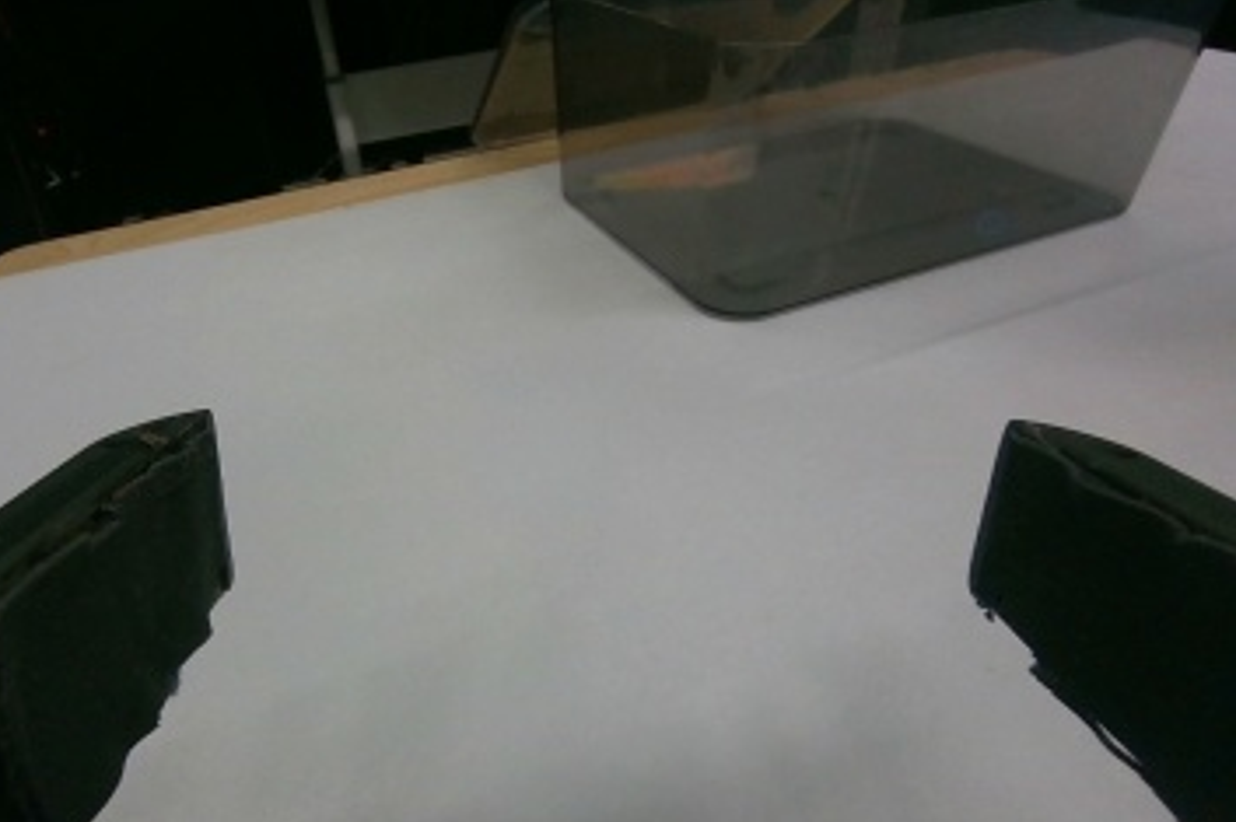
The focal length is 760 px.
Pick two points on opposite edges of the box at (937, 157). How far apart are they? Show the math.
Real size ≈ 25.3 cm
Edge pixels: (565, 157), (1150, 157)
Apparent size = 1150 - 565 = 585 px
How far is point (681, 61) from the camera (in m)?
0.260
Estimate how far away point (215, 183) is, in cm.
163.8
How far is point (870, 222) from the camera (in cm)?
28.5
